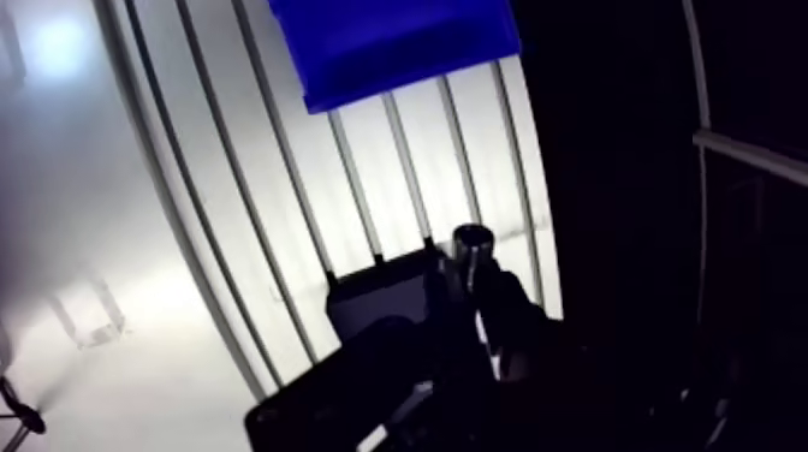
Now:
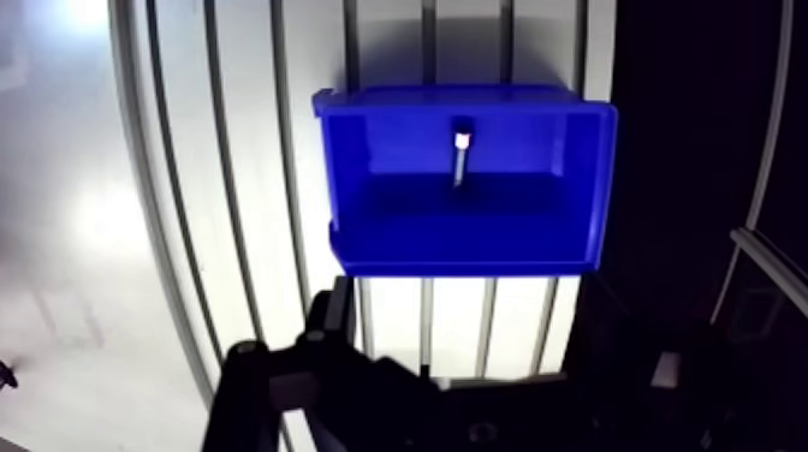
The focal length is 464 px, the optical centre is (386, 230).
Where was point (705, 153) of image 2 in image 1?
[638, 69]
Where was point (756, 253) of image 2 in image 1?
[723, 145]
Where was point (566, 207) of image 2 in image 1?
[485, 28]
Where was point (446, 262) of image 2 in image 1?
[400, 72]
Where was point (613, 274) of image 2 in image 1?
[595, 209]
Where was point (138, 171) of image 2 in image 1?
[135, 120]
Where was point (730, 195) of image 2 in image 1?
[676, 101]
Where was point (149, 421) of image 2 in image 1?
[184, 406]
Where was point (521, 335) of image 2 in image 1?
[499, 169]
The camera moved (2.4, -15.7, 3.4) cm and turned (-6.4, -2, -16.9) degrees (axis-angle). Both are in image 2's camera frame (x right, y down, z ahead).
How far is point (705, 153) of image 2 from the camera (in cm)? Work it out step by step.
Same point in image 1: (638, 69)
Lens distortion: too large to triangulate
Depth ≈ 115.8 cm
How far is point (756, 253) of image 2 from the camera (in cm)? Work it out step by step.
Same point in image 1: (723, 145)
Lens distortion: too large to triangulate
Depth ≈ 116.3 cm
